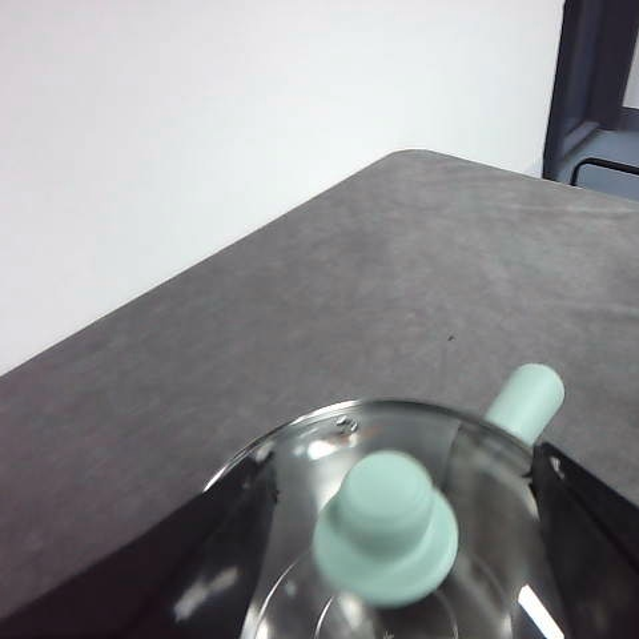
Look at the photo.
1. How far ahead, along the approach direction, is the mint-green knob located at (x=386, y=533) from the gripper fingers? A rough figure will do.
2 in
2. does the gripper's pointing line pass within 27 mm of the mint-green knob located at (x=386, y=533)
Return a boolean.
false
